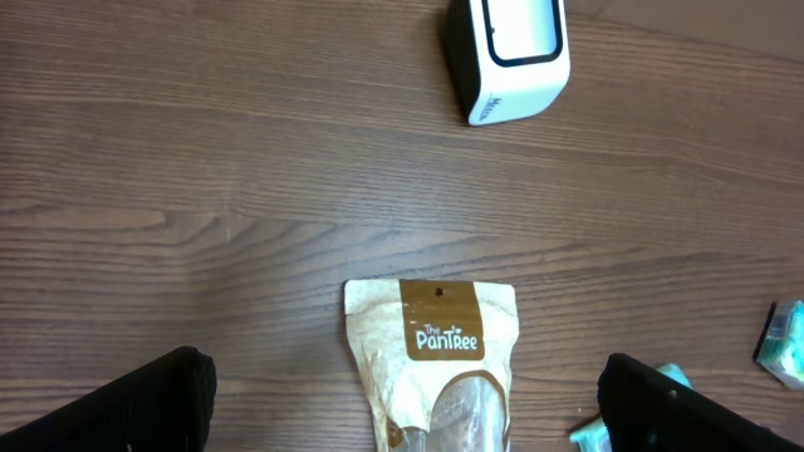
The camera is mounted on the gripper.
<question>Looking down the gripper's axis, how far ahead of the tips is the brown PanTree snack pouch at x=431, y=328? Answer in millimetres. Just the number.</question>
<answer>178</answer>
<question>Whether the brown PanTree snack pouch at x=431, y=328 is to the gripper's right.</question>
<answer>Yes.</answer>
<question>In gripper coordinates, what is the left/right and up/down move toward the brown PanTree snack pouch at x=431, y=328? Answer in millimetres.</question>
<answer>right 22 / down 136</answer>
